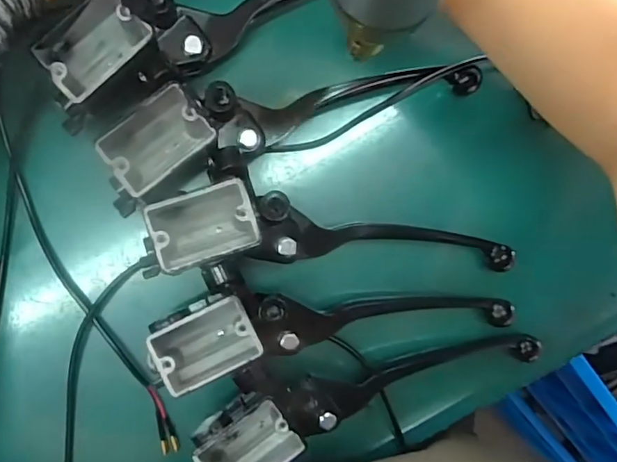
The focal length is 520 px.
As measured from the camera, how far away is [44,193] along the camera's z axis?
0.309m

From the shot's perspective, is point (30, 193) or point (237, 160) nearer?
point (237, 160)

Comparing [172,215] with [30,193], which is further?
[30,193]

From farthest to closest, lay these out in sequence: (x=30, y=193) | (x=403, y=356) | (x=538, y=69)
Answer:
(x=403, y=356) → (x=30, y=193) → (x=538, y=69)

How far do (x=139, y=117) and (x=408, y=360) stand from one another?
21.6 centimetres

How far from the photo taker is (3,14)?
225 millimetres

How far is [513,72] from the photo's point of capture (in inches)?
10.86

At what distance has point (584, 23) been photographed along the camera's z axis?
241mm

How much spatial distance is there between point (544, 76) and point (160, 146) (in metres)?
0.196

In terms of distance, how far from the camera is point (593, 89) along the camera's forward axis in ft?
0.842

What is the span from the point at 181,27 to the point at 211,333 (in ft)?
0.548

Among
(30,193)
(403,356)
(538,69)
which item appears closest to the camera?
(538,69)

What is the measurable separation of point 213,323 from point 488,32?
8.12 inches

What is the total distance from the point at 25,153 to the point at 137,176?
0.084m

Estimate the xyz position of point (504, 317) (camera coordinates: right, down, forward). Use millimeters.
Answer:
(121, 54, 328)

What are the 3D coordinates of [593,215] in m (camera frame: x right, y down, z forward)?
(0.178, -0.009, 0.342)

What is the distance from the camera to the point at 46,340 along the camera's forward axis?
1.113ft

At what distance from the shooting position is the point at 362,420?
328 millimetres

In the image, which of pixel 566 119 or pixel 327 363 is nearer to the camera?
pixel 566 119

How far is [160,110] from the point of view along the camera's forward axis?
0.885ft

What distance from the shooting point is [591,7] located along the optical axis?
23.6 cm

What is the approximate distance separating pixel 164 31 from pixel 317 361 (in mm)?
209

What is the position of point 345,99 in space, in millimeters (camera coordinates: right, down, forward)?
(21, -80, 323)
